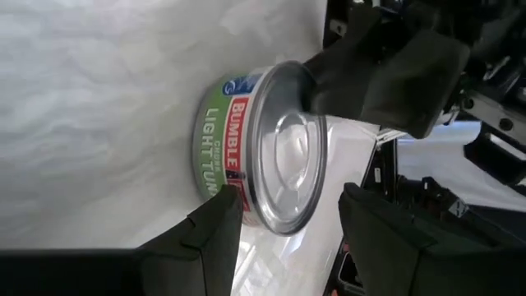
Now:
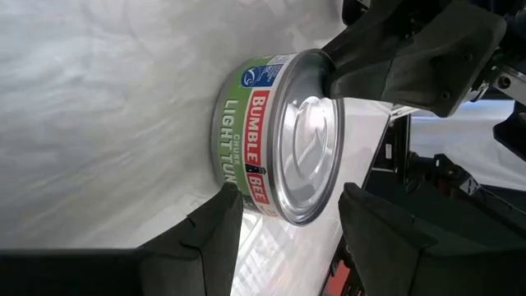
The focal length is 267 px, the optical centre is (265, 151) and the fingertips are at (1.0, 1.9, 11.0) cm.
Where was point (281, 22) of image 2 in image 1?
[264, 43]
